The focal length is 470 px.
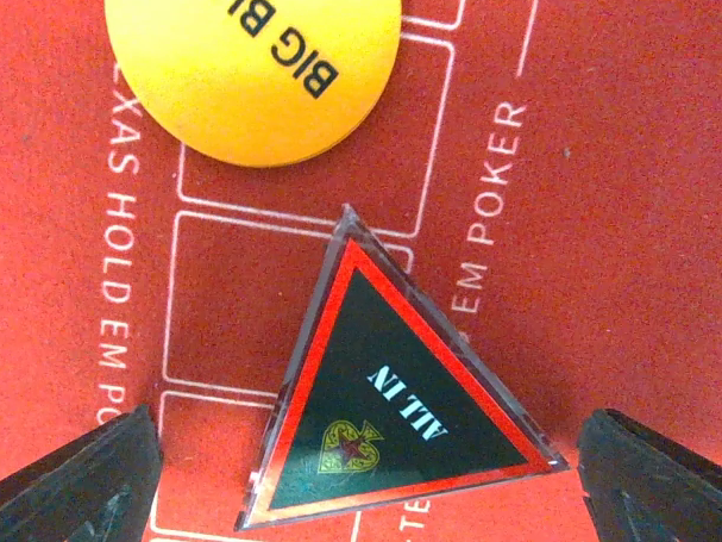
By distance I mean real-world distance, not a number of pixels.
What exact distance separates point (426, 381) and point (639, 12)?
76 millimetres

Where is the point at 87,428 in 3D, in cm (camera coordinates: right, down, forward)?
(-5.7, 3.3, 9.5)

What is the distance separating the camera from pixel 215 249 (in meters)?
0.088

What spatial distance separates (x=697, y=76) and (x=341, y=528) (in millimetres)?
116

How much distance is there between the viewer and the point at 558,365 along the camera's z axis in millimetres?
97

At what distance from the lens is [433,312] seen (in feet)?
0.277

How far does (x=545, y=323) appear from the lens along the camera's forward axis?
0.095 m

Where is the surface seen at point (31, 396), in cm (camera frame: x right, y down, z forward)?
(-6.7, 2.6, 9.3)

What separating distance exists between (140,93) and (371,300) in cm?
5.3

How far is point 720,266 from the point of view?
0.094 m

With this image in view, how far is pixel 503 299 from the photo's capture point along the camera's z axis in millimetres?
93

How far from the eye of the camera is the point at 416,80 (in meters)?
0.084

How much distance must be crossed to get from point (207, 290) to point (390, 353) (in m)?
0.037

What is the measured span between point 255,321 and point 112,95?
48mm

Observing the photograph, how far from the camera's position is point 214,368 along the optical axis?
9.4cm

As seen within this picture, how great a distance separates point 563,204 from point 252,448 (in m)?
0.080

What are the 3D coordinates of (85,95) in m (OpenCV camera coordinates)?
(-0.049, -0.031, 0.081)

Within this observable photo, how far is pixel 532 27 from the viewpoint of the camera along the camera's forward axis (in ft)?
0.270
